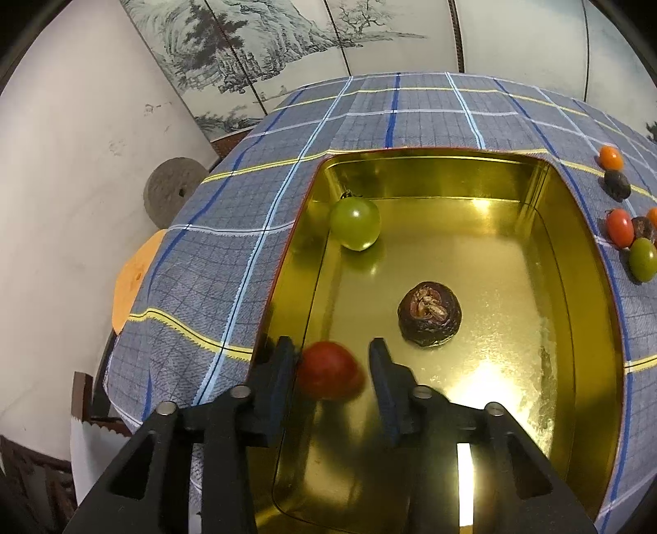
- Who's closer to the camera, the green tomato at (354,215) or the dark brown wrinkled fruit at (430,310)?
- The dark brown wrinkled fruit.
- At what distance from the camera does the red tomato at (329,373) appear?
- Approximately 4 inches.
